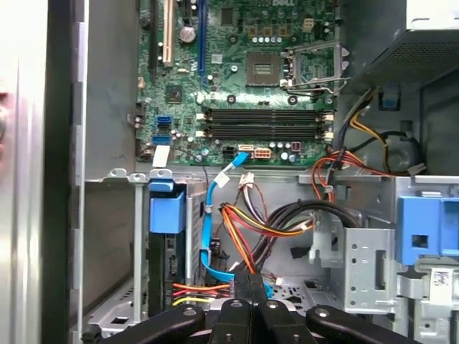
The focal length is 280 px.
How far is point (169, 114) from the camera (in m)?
0.35
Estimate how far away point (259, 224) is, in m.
0.28
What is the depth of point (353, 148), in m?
0.35
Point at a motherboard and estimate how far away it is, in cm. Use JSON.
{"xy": [239, 74], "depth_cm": 35.0}
